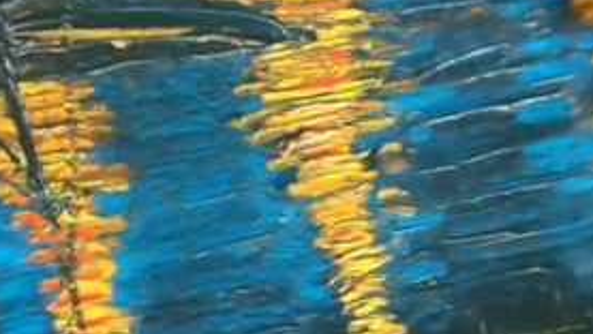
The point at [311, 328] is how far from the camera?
406 millimetres, roughly.
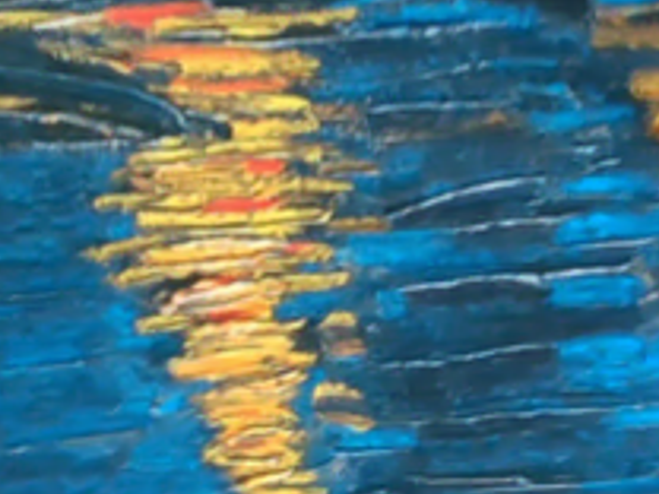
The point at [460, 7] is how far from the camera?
344 millimetres, roughly.
